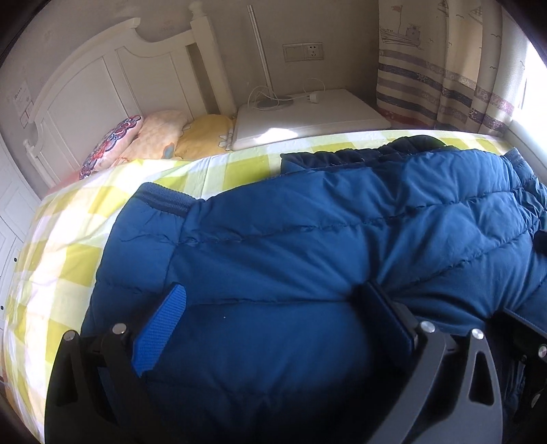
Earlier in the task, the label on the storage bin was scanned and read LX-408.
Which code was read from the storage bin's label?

LX-408

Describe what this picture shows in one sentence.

A gripper's dark fingers are at a puffy navy blue garment on a bed with yellow and white checked bedding, with a white headboard and a curtain in the background.

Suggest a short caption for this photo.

Puffy navy garment on a bed

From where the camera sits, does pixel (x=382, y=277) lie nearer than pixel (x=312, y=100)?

yes

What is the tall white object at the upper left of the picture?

It is the headboard of a bed.

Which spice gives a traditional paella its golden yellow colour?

Saffron

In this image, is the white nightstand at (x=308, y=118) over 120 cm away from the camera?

no

